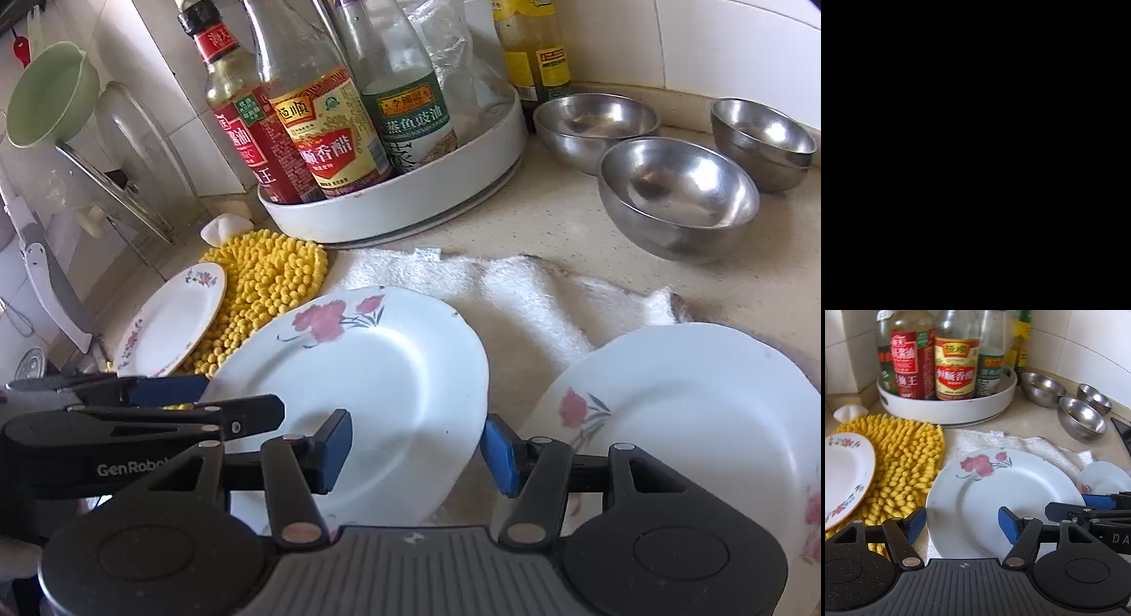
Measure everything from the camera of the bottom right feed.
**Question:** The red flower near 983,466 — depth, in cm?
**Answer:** 19 centimetres

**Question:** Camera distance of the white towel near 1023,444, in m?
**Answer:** 0.28 metres

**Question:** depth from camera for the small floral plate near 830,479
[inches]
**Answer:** 7 inches

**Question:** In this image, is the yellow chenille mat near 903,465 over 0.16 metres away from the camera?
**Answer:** yes

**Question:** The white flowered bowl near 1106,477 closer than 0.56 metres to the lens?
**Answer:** yes

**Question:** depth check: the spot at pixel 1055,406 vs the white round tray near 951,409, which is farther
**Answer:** the spot at pixel 1055,406

